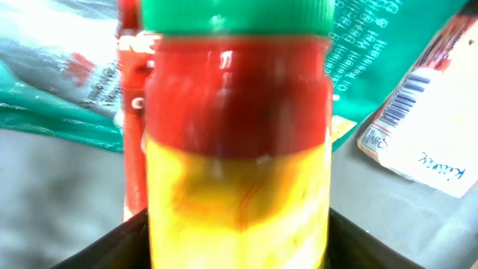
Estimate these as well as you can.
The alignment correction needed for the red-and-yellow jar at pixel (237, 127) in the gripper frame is 1 mm to the right and 47 mm up.
